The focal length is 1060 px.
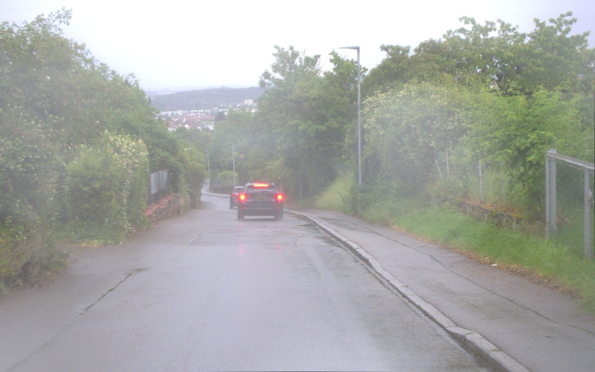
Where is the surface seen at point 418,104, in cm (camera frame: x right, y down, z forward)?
(334, -210, 2883)

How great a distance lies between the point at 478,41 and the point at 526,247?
72.9 ft

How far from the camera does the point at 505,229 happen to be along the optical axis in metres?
19.6

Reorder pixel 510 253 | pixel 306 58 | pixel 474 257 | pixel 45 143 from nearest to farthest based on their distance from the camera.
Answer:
pixel 45 143
pixel 510 253
pixel 474 257
pixel 306 58

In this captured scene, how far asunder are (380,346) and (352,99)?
46564 millimetres

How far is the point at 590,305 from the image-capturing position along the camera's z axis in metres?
11.2

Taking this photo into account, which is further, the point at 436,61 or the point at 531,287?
the point at 436,61

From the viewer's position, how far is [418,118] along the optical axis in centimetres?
2900

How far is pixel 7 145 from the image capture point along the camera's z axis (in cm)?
1352

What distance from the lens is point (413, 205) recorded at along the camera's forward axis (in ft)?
94.1

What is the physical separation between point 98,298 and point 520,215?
8830mm

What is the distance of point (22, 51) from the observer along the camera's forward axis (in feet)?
51.0

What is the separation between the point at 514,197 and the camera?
20.1 metres

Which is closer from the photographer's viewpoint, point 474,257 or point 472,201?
point 474,257

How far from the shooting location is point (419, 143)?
2893 centimetres

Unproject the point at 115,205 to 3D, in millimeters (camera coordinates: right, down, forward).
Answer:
(-4061, 515, 23883)

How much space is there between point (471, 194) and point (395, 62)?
48.1 ft

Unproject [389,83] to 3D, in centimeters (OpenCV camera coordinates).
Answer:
(331, -346, 3748)

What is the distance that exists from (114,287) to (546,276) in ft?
19.5

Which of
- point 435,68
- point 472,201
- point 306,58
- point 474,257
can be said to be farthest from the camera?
point 306,58

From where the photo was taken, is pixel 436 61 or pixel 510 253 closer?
pixel 510 253

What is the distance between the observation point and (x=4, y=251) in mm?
12554

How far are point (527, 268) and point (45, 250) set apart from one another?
6854mm
